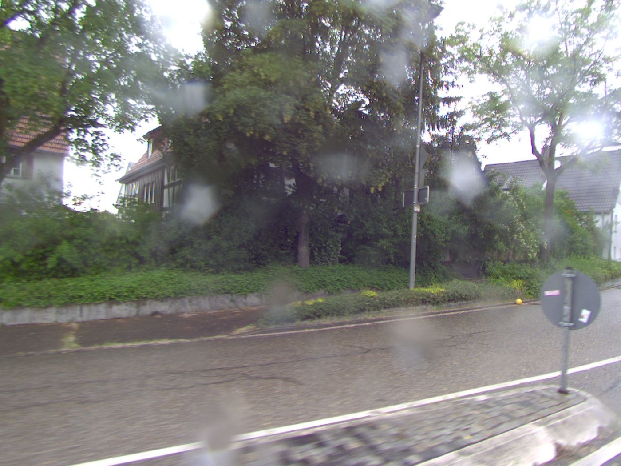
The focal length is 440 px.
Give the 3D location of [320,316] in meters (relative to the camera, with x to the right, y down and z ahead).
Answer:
(0.23, 1.84, 9.92)

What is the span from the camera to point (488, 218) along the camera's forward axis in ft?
55.6

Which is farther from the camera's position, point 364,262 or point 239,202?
point 364,262

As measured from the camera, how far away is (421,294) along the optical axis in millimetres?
11853

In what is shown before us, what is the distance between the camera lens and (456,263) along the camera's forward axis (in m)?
19.0

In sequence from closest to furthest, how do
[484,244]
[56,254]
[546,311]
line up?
[546,311] < [56,254] < [484,244]

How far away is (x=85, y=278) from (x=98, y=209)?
1765 millimetres

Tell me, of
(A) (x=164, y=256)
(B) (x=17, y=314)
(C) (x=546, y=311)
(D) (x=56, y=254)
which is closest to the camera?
(C) (x=546, y=311)

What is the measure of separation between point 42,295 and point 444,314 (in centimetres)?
942

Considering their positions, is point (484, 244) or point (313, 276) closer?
point (313, 276)

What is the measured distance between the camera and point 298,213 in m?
14.1

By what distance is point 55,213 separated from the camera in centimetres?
1118

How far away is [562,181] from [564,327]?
3696 centimetres

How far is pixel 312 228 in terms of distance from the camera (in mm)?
14703

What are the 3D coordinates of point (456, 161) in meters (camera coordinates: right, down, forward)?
(5.95, -2.80, 17.68)

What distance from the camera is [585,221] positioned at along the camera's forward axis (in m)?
31.4

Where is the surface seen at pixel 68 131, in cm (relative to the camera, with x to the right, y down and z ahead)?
(-628, -253, 1168)

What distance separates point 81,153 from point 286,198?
6383 mm

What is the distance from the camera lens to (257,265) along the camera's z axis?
13375 millimetres

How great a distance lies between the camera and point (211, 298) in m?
11.6

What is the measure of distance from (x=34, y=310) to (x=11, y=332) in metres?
0.94

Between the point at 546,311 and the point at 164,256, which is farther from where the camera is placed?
the point at 164,256

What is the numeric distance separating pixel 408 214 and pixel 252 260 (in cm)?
615
